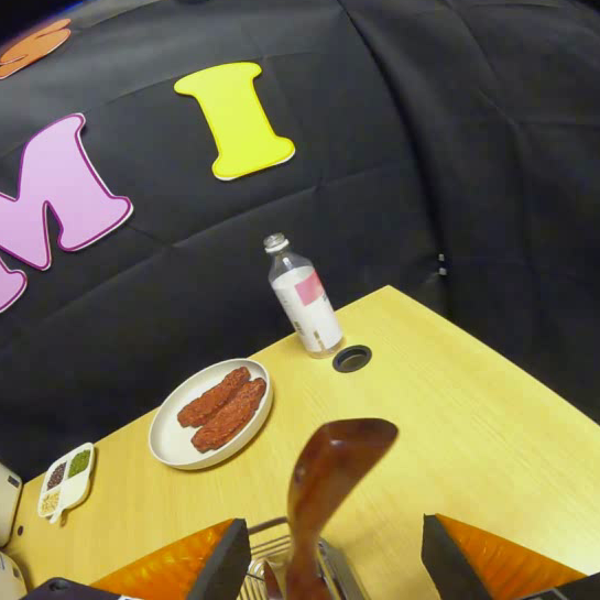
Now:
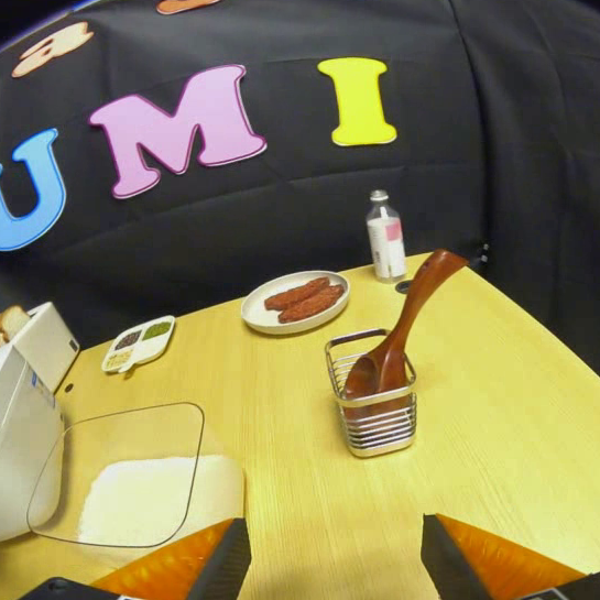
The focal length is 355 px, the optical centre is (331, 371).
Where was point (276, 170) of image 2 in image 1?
[154, 234]
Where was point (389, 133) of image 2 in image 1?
[284, 148]
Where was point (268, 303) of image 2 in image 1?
[181, 418]
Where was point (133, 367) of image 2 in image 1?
[64, 512]
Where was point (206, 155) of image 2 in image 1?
[67, 238]
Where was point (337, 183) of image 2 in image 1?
[236, 229]
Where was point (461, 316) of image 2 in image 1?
[430, 400]
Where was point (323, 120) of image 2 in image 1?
[196, 154]
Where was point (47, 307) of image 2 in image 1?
out of view
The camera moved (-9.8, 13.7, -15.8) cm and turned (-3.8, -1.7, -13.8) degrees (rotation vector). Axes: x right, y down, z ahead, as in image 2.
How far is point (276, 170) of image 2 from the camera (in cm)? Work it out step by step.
Match in image 1: (154, 234)
Lens distortion: too large to triangulate
Estimated depth ≈ 68.5 cm
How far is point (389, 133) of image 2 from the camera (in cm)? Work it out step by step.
Match in image 1: (284, 148)
Lens distortion: too large to triangulate
Estimated depth ≈ 68.9 cm
